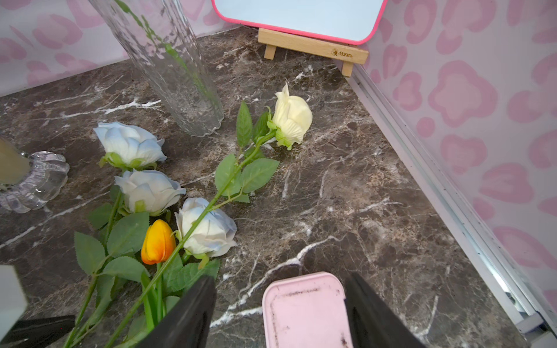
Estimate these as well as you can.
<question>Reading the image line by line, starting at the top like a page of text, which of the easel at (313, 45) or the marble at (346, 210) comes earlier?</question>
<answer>the easel</answer>
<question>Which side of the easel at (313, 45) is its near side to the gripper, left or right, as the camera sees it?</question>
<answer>left</answer>
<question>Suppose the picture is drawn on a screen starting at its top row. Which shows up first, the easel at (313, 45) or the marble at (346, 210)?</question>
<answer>the easel</answer>
